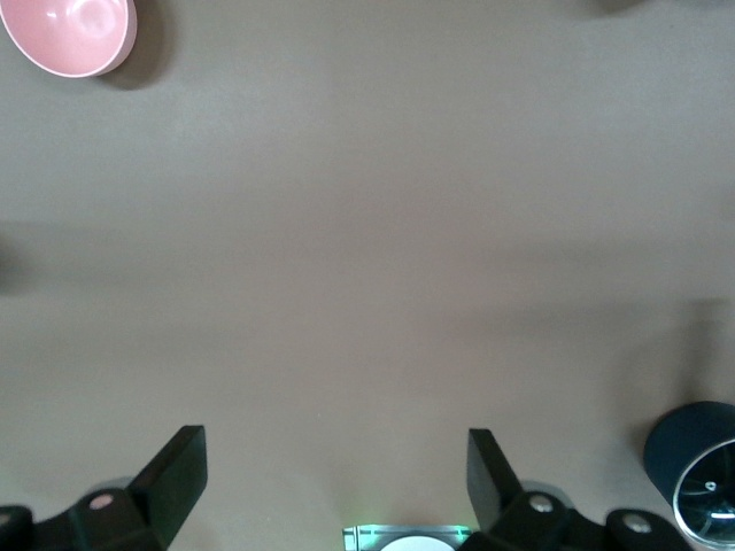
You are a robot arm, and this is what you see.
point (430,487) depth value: 657 millimeters
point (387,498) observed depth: 667 millimeters
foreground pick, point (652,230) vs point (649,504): Point (652,230)
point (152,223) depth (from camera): 569 millimeters
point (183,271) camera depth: 584 millimeters
